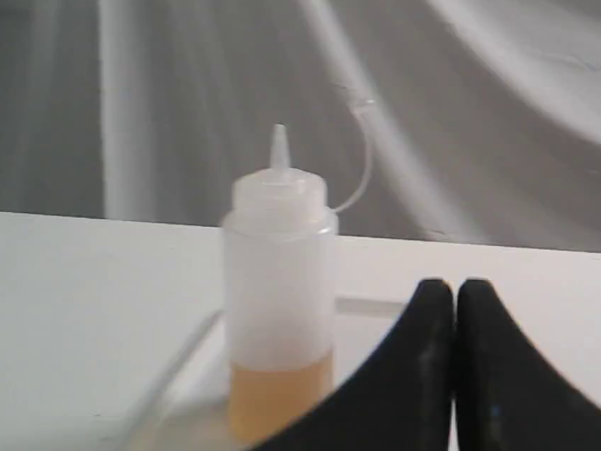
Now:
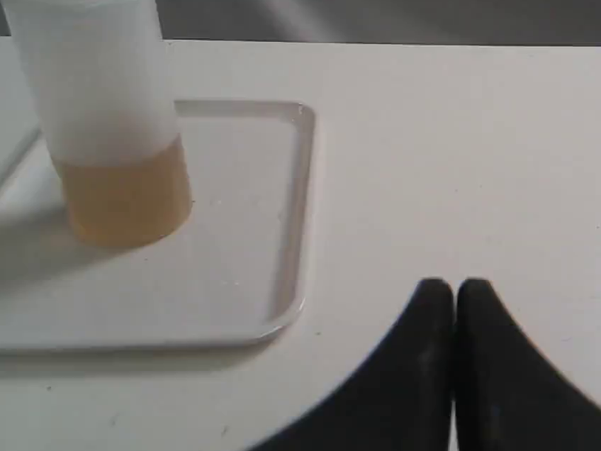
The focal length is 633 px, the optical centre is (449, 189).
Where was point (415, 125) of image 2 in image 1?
[542, 337]
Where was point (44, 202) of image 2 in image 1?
[208, 395]
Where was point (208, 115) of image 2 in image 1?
[352, 311]
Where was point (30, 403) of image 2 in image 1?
out of view
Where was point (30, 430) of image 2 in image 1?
out of view
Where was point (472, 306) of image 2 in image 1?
on the gripper
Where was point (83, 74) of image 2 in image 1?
[271, 294]
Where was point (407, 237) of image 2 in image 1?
out of view
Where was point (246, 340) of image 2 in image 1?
out of view
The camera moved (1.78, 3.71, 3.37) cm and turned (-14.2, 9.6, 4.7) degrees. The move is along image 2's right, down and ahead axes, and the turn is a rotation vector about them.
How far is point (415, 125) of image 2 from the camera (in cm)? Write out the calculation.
Match in image 1: (542, 337)
Lens distortion: small
Without the rotation = (542, 337) rotated by (14.2, -9.6, -4.7) degrees = (439, 173)
Shift in y = 173 - 125 = 48 px
Pixels from centre = 173 - 189 = -16 px
Depth = (focal length · move down - pixels from centre · move ahead) / shift = (633 · 3.71 - (-16) · 3.37) / 48 = (2348.43 - (-53.92)) / 48 = 2402.35 / 48 = 50.0 cm
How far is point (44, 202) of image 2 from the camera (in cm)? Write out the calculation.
Match in image 1: (208, 395)
Lens distortion: small
Without the rotation = (208, 395) rotated by (14.2, -9.6, -4.7) degrees = (106, 264)
Shift in x = 106 - 44 = 62 px
Pixels from centre = 106 - 449 = -343 px
Depth = (focal length · move right - pixels from centre · move ahead) / shift = (633 · 1.78 - (-343) · 3.37) / 62 = (1126.74 - (-1155.91)) / 62 = 2282.65 / 62 = 36.8 cm
